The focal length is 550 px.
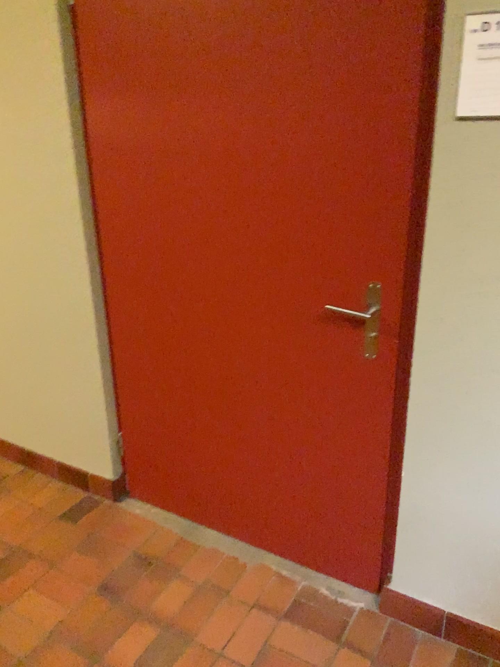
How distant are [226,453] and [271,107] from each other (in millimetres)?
1193

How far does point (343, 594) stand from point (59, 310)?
150 cm

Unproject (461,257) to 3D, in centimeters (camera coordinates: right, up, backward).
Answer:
(52, 17, -136)

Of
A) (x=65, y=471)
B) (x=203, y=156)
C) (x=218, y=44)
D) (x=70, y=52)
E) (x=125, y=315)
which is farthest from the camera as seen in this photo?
(x=65, y=471)

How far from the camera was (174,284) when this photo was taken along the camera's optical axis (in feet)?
6.24

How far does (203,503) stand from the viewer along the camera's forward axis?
2.18 m

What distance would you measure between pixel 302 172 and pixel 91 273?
0.95 metres

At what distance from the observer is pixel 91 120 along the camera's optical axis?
1872mm

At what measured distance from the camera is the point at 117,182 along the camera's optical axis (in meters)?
1.90

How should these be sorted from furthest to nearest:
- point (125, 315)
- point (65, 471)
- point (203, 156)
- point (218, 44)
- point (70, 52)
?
point (65, 471) → point (125, 315) → point (70, 52) → point (203, 156) → point (218, 44)

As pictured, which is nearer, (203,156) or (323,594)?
(203,156)

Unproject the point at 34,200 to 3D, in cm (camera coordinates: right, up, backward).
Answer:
(-82, 48, -212)

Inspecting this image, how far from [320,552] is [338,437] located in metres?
0.47

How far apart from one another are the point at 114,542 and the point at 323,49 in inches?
71.3

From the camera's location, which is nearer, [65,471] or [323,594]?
[323,594]

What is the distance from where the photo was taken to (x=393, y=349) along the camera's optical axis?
157 centimetres

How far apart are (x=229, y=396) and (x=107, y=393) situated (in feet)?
1.94

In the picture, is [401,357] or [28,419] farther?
[28,419]

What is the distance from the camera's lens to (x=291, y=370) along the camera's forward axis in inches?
69.5

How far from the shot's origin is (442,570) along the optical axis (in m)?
1.66

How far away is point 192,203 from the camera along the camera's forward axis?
1763mm

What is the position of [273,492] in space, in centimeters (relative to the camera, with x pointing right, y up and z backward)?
(9, -59, -197)

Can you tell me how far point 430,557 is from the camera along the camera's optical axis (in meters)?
1.67
